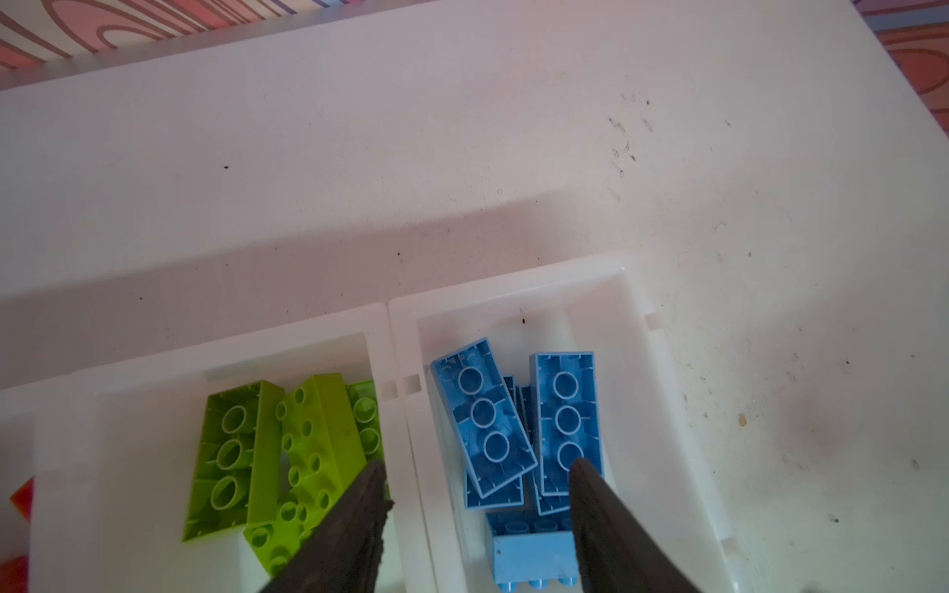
To look directly at the lime green lego at (238, 449), should a person facing the camera head-on turn right or left?
right
If someone blew on the lime green lego at (238, 449) from the side facing the middle of the photo, which way would it drift in the image, right or left?
left
